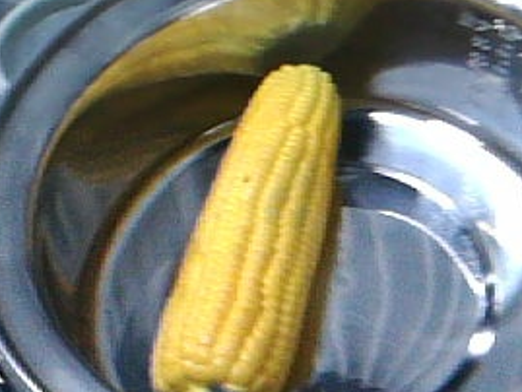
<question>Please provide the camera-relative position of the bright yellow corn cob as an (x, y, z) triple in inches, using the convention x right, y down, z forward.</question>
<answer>-0.3, 1.5, 12.8</answer>
